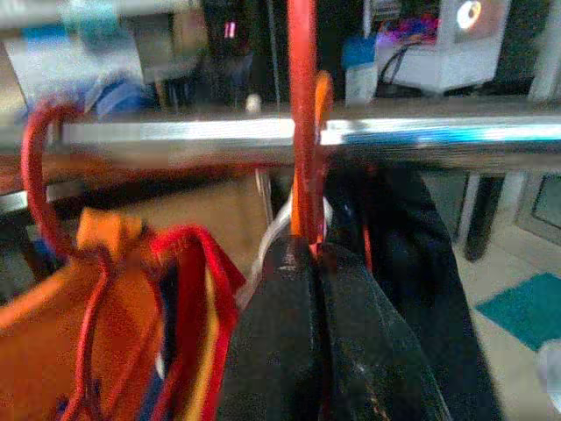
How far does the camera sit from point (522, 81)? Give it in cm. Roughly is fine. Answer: 93 cm.
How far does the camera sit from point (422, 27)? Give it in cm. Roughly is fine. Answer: 92 cm.
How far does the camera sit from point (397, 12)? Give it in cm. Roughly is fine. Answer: 98 cm.
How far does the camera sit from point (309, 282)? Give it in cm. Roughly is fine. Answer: 7 cm.
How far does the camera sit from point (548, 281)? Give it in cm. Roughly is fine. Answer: 108 cm.
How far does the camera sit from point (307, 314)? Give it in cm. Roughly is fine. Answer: 6 cm.
